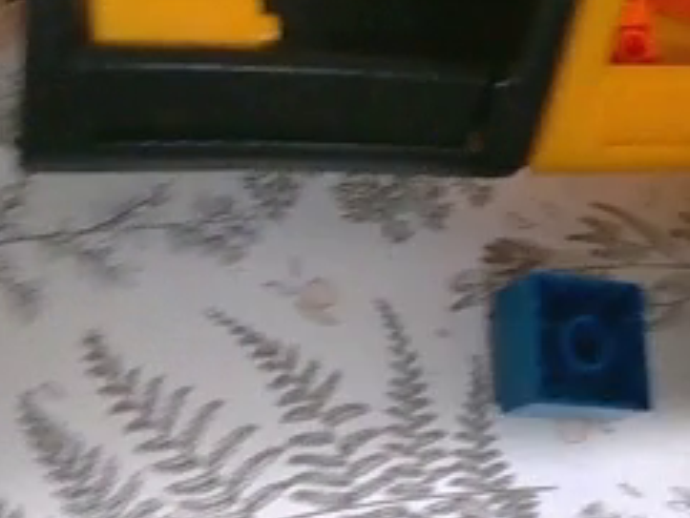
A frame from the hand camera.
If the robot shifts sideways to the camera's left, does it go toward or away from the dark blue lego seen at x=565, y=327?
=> away from
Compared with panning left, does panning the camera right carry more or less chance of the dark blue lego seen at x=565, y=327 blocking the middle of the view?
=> more
